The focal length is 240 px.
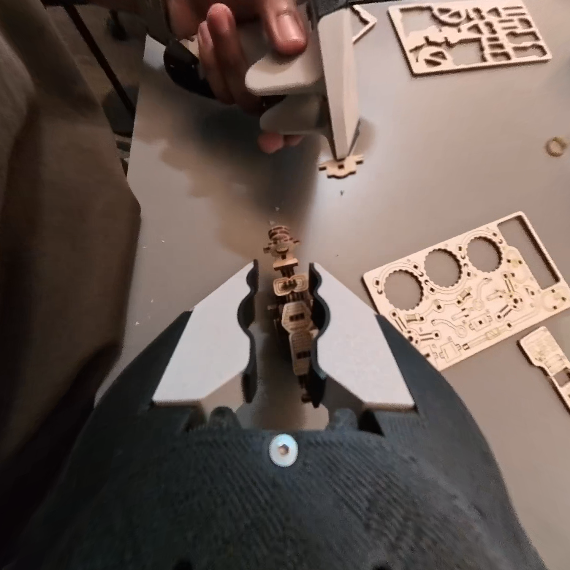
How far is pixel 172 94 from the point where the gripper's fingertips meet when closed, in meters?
0.198

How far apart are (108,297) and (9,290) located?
0.045 meters

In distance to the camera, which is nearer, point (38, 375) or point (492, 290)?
point (38, 375)

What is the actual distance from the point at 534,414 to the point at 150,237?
32.8cm

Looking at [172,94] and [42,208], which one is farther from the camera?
[172,94]

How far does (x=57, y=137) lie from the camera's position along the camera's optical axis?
0.532 feet

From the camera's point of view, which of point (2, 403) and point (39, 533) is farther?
point (2, 403)

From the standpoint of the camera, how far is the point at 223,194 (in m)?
0.201

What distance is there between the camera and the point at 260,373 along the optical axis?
0.175 meters

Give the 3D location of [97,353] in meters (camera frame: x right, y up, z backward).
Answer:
(-0.120, -0.044, -0.154)

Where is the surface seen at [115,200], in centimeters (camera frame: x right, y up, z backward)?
(-12.7, 6.3, -17.9)

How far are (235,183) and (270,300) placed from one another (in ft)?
0.345

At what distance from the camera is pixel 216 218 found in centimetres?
19.6

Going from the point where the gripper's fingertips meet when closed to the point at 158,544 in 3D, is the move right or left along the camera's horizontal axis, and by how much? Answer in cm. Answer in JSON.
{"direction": "left", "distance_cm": 2.0}

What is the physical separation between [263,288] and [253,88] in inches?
4.91

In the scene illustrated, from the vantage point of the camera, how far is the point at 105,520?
4.1 cm

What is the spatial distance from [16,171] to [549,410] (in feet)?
1.312

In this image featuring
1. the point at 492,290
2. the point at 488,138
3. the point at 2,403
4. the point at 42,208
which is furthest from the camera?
the point at 488,138

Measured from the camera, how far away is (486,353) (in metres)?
0.191

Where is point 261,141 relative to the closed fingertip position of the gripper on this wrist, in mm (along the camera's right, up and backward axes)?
(-16, 83, -10)

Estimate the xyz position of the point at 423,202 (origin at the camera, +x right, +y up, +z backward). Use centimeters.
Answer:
(12.4, 7.4, -21.5)

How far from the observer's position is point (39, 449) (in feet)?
0.479

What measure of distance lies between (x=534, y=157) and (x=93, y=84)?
1.497 meters

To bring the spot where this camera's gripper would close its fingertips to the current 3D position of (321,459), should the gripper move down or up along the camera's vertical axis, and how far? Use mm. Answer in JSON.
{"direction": "down", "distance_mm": 50}

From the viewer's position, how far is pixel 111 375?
0.167 meters

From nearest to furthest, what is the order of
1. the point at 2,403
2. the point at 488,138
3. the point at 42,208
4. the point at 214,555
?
the point at 214,555
the point at 2,403
the point at 42,208
the point at 488,138

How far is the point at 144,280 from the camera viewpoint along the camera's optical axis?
18.1cm
